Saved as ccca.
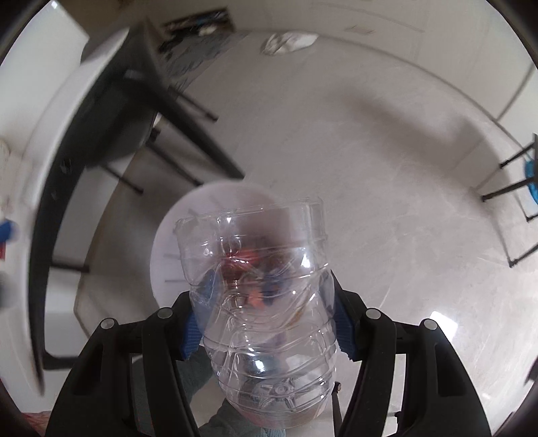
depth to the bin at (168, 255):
12.6 in.
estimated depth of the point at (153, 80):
13.1 in.
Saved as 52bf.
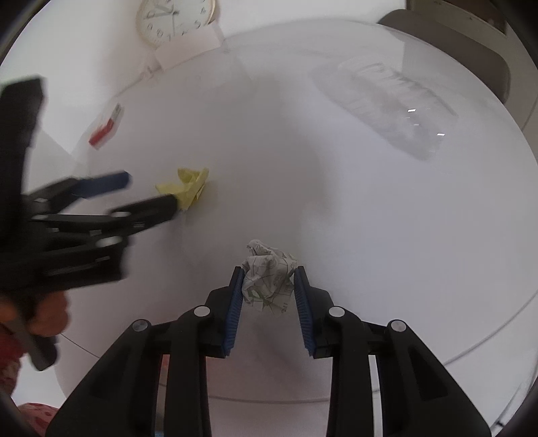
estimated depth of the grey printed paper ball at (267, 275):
4.5 in.
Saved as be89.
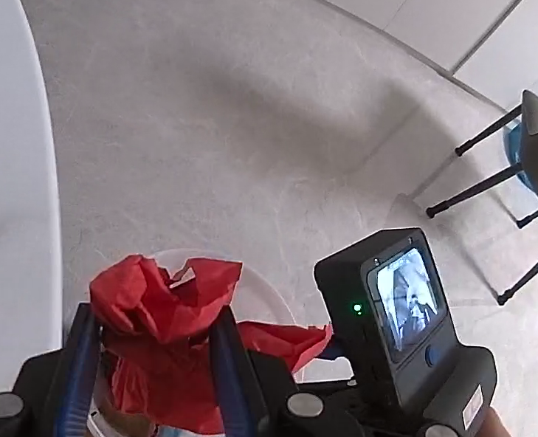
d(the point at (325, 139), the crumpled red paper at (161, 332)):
53.1 in.
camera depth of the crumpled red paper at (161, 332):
3.9 in.
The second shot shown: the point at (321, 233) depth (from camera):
5.8 in.
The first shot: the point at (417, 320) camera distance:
23.3 in.
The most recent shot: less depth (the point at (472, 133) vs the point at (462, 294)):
The point at (462, 294).
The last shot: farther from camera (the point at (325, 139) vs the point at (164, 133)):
The point at (325, 139).
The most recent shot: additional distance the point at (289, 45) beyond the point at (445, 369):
52.0 in.
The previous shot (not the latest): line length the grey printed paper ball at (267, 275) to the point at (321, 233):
2.2 in.
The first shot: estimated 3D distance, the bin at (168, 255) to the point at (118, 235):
38.3 in.
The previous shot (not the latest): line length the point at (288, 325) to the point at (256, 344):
1.1 in.
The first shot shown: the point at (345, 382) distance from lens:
23.2 in.
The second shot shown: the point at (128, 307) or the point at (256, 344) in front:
The point at (256, 344).
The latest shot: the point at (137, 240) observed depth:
39.5 in.
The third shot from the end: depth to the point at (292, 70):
40.0 in.
